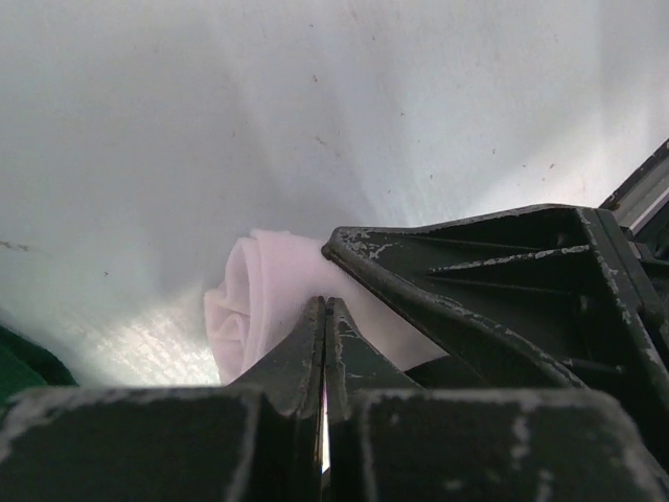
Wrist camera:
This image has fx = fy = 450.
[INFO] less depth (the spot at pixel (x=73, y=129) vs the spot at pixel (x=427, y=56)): the spot at pixel (x=73, y=129)
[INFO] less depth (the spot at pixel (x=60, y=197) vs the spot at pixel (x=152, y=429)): the spot at pixel (x=152, y=429)
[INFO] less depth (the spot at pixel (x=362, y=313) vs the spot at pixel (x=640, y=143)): the spot at pixel (x=362, y=313)
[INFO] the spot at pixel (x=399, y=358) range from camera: 15 cm
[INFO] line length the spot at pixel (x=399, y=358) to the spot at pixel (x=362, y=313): 2 cm
